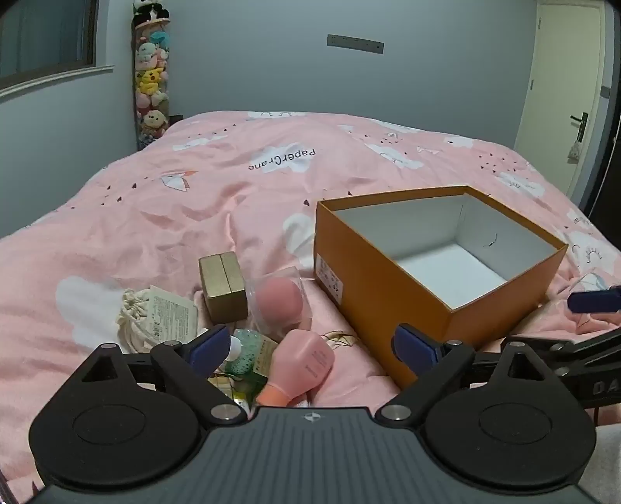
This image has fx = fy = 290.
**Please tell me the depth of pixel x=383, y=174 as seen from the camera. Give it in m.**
approximately 0.687 m

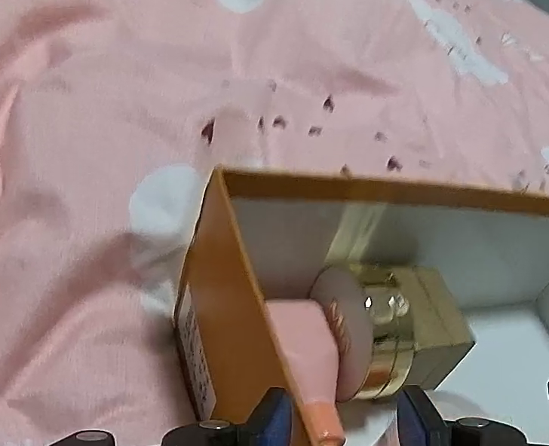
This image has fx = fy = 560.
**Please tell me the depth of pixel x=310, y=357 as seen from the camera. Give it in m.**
approximately 0.281 m

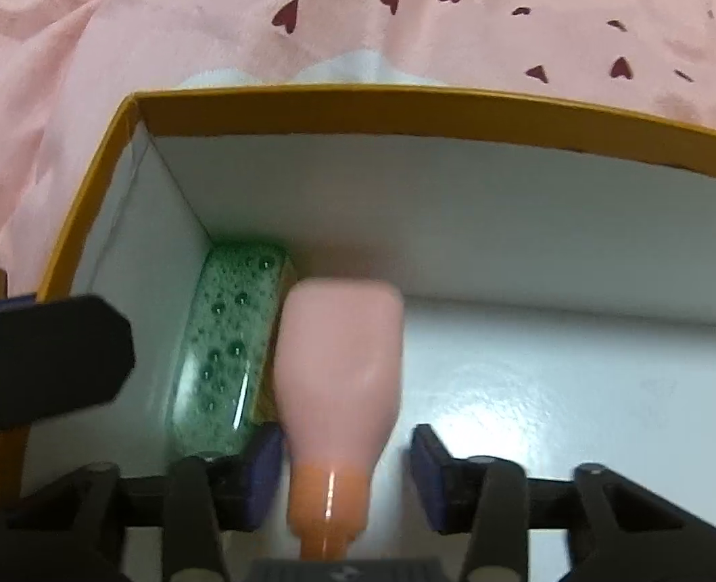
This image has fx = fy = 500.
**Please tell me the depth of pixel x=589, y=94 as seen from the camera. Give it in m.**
approximately 0.178 m

